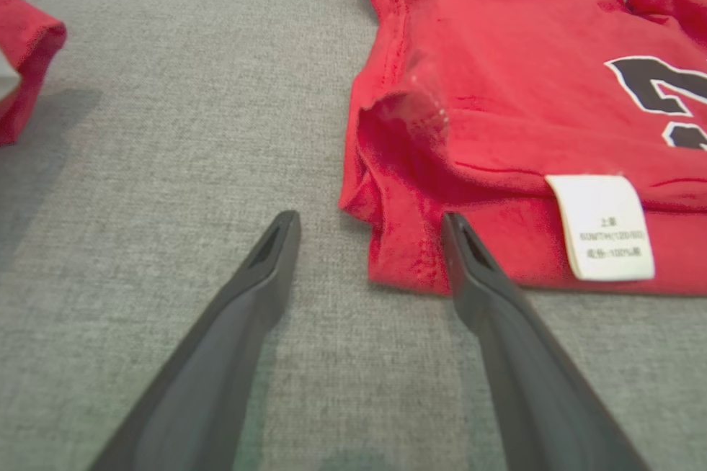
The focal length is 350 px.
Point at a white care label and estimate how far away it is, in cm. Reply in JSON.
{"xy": [608, 245], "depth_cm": 9.5}
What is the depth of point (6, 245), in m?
0.096
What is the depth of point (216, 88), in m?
0.141
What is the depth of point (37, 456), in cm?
7.2
